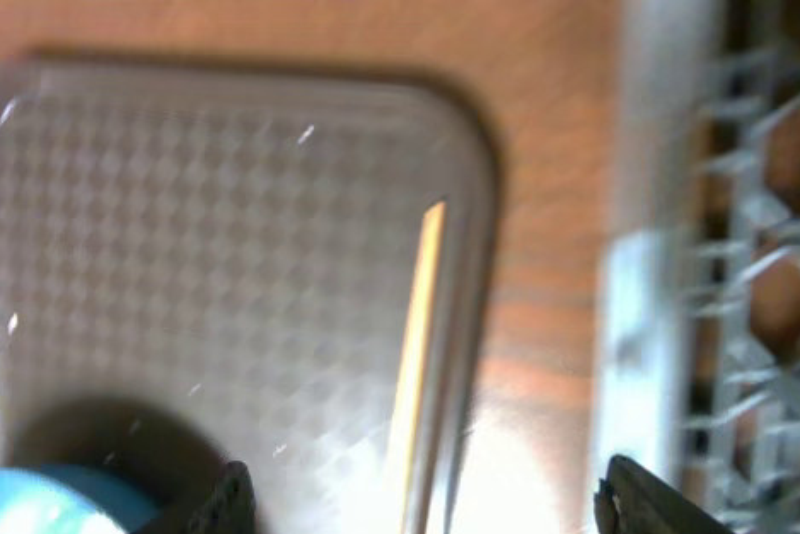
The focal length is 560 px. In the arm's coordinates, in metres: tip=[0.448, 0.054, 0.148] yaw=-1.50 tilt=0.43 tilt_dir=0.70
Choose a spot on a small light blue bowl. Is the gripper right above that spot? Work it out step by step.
Small light blue bowl: at (7, 528)
Where the gripper would land: (510, 353)
Gap right in the picture ≈ -0.285 m
Gap up in the picture ≈ -0.116 m
Picture right, in the arm's axes = (cos(yaw), sin(yaw)) = (cos(-1.50), sin(-1.50)) = (0.071, -0.997)
Picture up, in the arm's axes = (-sin(yaw), cos(yaw)) = (0.997, 0.071)
Move = gap right × picture right + gap up × picture up = -0.285 × (0.071, -0.997) + (-0.116) × (0.997, 0.071) = (-0.136, 0.276) m
New position = tip + move = (0.448, 0.054) + (-0.136, 0.276) = (0.312, 0.330) m
Distance to move = √((-0.136)² + 0.276²) = 0.308 m
Lined up (within 0.02 m)? 0.308 ≥ 0.02, so no
